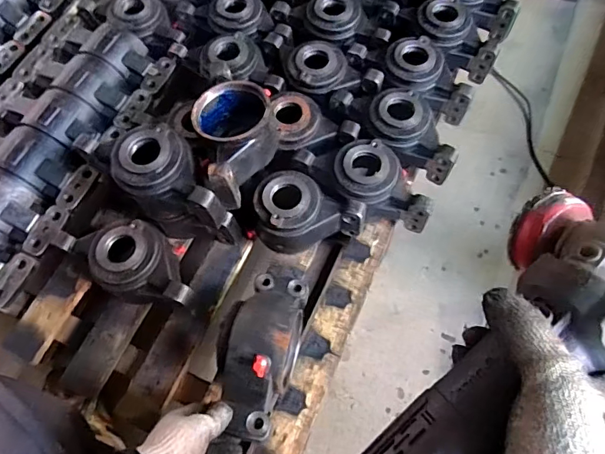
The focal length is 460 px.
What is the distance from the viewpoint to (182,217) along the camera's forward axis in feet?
2.269

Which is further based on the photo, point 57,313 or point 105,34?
point 105,34

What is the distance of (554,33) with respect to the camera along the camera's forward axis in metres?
0.997

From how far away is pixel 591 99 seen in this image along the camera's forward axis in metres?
0.935

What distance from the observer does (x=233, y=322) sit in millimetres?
589

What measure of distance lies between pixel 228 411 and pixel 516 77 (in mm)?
850

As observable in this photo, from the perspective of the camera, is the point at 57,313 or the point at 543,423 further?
the point at 57,313

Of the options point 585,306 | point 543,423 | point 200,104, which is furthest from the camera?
point 200,104

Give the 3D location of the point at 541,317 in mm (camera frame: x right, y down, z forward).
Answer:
(136, 52, 260)

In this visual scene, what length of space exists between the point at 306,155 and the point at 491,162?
0.394 meters

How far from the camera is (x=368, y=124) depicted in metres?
0.734

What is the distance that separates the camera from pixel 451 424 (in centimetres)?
27.0

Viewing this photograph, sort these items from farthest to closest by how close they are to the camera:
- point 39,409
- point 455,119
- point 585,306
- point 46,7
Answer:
point 46,7, point 455,119, point 39,409, point 585,306

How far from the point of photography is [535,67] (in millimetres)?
963

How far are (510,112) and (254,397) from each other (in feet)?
2.404

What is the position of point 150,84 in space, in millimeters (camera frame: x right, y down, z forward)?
(-270, -254, 816)

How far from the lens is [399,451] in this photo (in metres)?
0.276

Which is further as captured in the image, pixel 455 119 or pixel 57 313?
pixel 455 119

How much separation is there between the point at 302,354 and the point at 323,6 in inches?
24.29

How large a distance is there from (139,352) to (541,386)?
0.616m

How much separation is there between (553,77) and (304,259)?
0.675 metres

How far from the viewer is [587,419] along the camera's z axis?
0.747 feet

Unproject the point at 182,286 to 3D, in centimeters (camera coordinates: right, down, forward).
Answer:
(-16.7, 8.2, 63.5)
